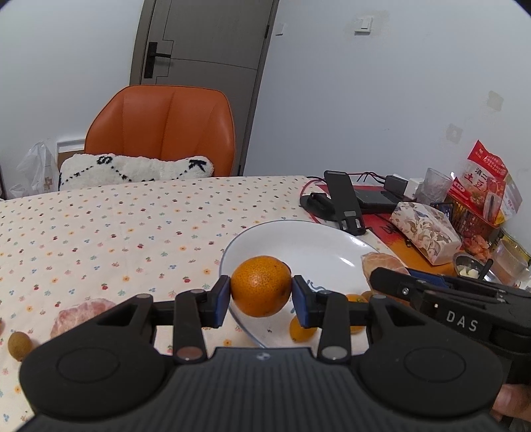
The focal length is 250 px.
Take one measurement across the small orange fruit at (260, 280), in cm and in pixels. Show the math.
Physical size ≈ 3.9 cm
Edge pixels: (260, 256), (260, 317)
Size in pixels = 317 − 256 = 61 px
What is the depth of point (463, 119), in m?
0.558
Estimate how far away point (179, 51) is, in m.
1.209
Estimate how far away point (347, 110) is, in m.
1.003
